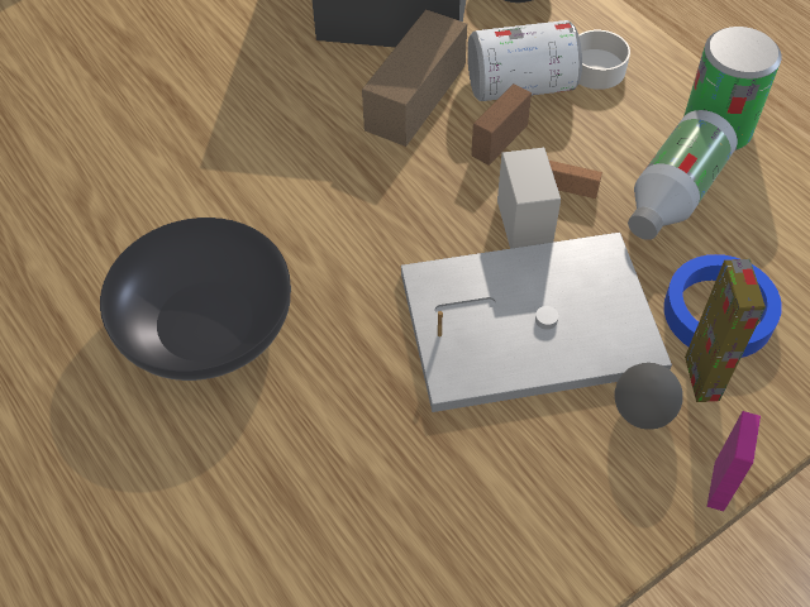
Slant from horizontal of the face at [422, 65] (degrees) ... 0
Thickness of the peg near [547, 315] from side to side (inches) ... 0.8
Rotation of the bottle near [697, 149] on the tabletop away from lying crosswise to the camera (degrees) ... 56
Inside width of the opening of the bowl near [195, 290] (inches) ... 6.6
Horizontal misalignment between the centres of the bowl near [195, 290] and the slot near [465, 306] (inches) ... 9.5
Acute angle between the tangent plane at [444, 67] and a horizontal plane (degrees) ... 90
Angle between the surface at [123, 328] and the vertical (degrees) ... 45
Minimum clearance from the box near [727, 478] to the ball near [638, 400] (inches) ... 1.8
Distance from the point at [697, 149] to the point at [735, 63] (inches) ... 3.6
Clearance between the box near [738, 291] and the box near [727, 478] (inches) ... 2.3
